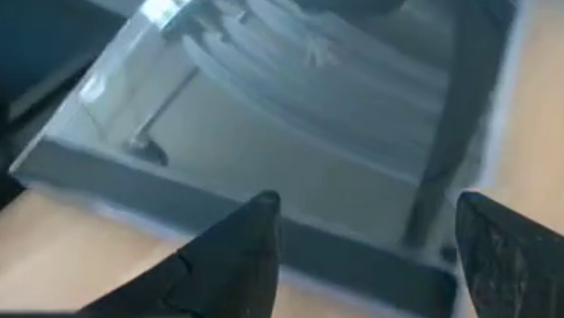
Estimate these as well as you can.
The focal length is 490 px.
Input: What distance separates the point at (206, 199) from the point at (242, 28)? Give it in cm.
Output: Estimated: 6.2 cm.
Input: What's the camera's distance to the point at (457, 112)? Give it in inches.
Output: About 5.4 in.
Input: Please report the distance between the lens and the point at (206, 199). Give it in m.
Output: It's about 0.133 m away.
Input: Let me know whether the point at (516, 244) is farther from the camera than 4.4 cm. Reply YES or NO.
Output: YES
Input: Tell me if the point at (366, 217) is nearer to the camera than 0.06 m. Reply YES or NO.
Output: NO
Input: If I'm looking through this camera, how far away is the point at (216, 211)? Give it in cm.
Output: 13.0 cm from the camera.
